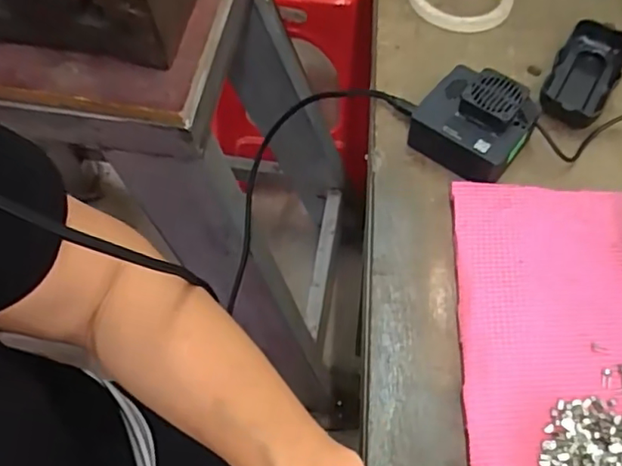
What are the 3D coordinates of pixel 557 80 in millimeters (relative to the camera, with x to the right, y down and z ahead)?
(206, -127, 460)

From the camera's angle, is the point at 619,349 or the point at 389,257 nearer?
the point at 619,349

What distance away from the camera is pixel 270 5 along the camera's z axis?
29.50 inches

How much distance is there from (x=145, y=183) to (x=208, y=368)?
0.349m

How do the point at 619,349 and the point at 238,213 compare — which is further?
the point at 238,213

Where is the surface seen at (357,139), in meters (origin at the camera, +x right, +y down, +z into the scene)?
(0.092, -0.173, 1.072)

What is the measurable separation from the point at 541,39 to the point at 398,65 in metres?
0.134

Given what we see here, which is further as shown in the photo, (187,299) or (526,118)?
(526,118)

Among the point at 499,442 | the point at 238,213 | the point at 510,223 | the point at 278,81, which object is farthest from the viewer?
the point at 278,81

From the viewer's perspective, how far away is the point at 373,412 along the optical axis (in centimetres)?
33.8

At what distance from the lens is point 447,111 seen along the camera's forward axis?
41.9 cm

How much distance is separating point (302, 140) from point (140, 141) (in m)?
0.452

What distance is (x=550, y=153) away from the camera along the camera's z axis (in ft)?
1.422

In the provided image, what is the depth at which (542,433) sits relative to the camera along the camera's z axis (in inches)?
12.38

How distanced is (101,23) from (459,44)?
0.990ft

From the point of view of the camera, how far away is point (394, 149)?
443 mm

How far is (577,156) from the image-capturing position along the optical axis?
0.436 m

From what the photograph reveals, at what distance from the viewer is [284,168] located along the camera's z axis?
107.5cm

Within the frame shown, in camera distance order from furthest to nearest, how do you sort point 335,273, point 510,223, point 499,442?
point 335,273 → point 510,223 → point 499,442

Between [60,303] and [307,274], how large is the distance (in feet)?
2.653

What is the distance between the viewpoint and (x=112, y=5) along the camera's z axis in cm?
49.2

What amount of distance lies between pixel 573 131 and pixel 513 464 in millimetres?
271

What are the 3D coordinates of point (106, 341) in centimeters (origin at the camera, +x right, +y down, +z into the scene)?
(-11.4, 6.3, 33.6)
